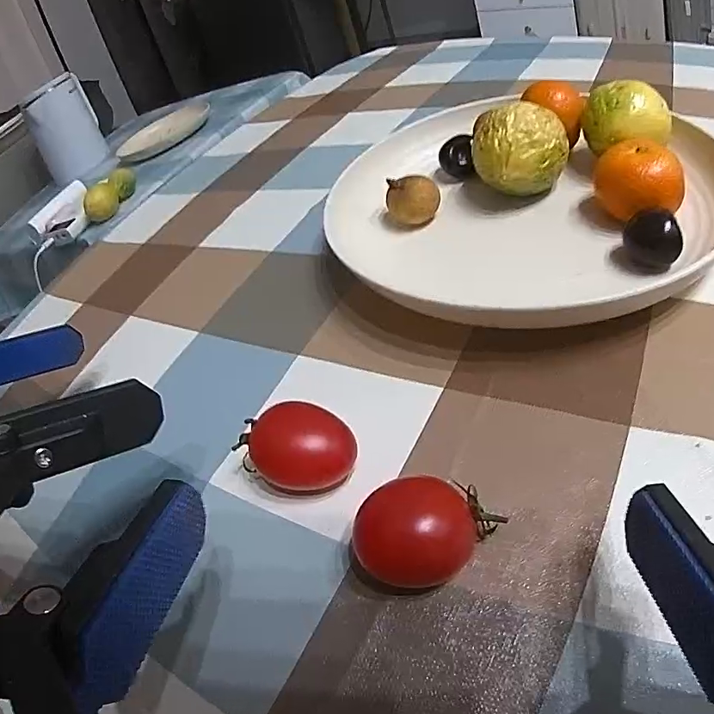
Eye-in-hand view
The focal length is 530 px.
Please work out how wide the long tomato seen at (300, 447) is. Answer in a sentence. In reality, the long tomato seen at (300, 447) is 3.5 centimetres wide.
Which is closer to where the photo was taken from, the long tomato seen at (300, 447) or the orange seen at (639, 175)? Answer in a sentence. Looking at the long tomato seen at (300, 447) and the orange seen at (639, 175), what sits nearer the lens is the long tomato.
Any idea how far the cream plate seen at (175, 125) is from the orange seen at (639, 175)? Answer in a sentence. The real-world distance between the cream plate seen at (175, 125) and the orange seen at (639, 175) is approximately 100.1 centimetres.
